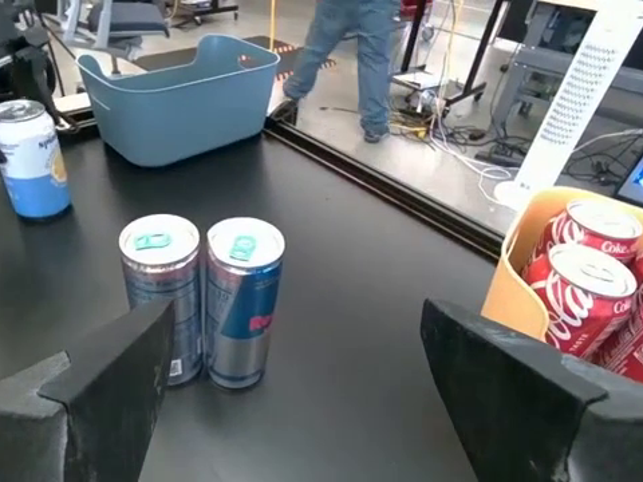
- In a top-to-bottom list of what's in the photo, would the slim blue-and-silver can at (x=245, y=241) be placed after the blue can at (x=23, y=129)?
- Yes.
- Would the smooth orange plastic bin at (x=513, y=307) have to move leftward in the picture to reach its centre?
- Yes.
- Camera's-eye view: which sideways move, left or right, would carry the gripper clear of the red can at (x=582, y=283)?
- Left.
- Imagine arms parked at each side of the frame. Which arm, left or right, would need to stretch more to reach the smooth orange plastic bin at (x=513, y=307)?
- Left.
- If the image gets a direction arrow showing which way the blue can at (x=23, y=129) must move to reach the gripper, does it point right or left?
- Right.
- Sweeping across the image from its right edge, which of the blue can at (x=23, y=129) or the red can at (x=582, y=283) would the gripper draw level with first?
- The red can.
